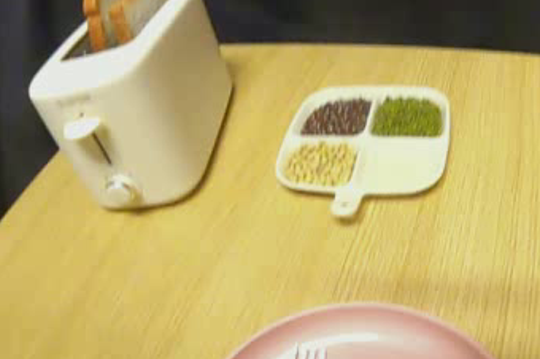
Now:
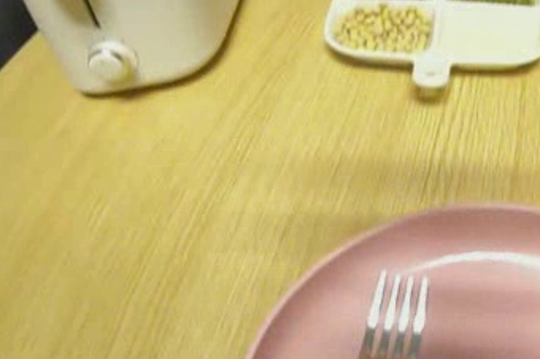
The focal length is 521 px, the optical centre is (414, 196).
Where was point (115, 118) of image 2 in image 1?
[127, 227]
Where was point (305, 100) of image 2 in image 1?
[260, 222]
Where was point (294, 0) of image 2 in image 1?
[261, 131]
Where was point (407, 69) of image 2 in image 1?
[331, 198]
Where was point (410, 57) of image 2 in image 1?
[334, 189]
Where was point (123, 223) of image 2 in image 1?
[133, 306]
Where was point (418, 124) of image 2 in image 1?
[337, 241]
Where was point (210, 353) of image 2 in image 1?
out of view
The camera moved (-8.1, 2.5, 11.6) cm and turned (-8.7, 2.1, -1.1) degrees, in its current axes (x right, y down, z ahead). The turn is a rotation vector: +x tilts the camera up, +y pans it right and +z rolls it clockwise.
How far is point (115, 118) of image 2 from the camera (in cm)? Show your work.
Same point in image 1: (127, 227)
Lens distortion: too large to triangulate
Depth by eye ≈ 32.5 cm
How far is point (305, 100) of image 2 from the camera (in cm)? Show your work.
Same point in image 1: (260, 222)
Lens distortion: too large to triangulate
Depth by eye ≈ 32.7 cm
